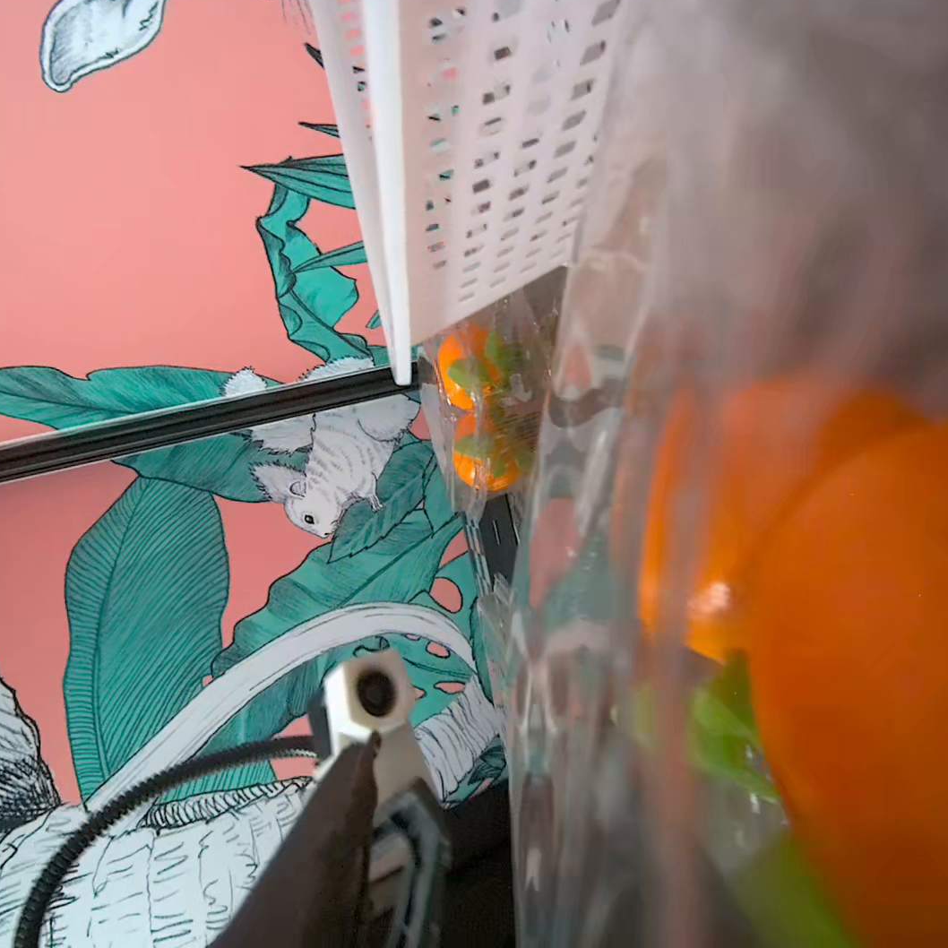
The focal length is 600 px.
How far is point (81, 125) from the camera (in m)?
0.43
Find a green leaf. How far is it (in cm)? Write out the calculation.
Position in the image: (150, 564)
Edges: (70, 636), (222, 637)
Apparent size = √((222 - 70)² + (637 - 636)²) = 152 px
True size ≈ 17.8 cm
Distance from the camera = focal length · true size / apparent size = 600 · 17.8 / 152 = 70.3 cm
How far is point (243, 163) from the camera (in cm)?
49.0
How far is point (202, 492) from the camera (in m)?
0.79
